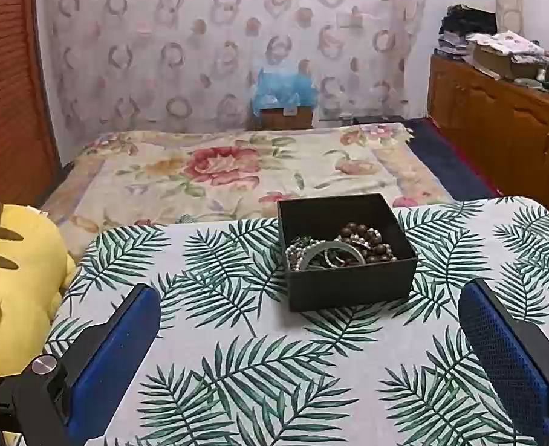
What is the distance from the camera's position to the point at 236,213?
1040mm

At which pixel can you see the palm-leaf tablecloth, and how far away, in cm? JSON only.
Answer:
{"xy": [286, 373], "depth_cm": 31.1}

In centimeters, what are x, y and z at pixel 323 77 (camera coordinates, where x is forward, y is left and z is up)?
(212.4, -29.2, 88.0)

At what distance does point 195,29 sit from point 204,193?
1.274m

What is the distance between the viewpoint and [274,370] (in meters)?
0.314

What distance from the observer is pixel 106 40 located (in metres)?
1.832

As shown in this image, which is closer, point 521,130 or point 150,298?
point 150,298

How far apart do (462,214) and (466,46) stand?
1858mm

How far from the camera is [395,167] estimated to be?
1.255 metres

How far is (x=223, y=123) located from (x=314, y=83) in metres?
0.611

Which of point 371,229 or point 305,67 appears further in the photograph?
point 305,67

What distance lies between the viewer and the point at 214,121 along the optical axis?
220.0cm

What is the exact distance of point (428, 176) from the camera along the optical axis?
3.907 ft

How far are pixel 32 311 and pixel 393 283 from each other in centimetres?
57.9

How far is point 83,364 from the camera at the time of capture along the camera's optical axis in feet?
0.250

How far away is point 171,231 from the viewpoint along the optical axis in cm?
49.0

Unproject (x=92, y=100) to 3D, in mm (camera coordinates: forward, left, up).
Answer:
(2011, 1140, 719)

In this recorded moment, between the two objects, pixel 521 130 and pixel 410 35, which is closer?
pixel 521 130
